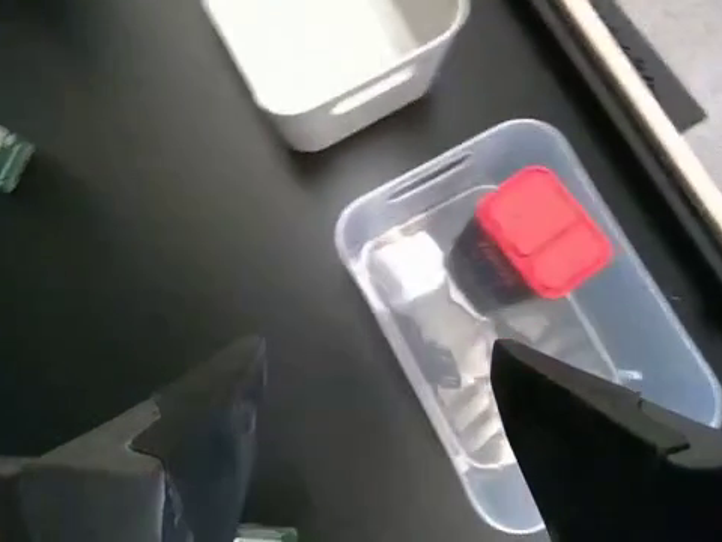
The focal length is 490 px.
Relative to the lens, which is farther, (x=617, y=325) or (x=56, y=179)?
(x=56, y=179)

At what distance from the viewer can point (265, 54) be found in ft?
1.24

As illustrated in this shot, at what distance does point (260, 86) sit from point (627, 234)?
289mm

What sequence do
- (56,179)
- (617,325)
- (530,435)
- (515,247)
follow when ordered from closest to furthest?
(530,435) → (515,247) → (617,325) → (56,179)

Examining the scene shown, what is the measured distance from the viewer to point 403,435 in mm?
328

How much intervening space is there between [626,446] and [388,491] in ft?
0.93

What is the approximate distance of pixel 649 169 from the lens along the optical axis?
0.34 m

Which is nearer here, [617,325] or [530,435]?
[530,435]

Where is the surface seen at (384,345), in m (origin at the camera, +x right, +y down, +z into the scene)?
(0.016, 0.051, 0.339)

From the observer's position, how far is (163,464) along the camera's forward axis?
0.06m

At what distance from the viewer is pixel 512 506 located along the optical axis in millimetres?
317

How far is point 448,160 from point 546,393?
0.21 m

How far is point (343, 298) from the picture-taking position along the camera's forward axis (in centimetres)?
34.5

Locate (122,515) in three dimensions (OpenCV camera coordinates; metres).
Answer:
(-0.025, 0.026, 0.050)

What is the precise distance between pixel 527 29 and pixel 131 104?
31.2cm

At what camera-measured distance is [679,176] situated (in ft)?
1.10

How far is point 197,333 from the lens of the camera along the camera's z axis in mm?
343
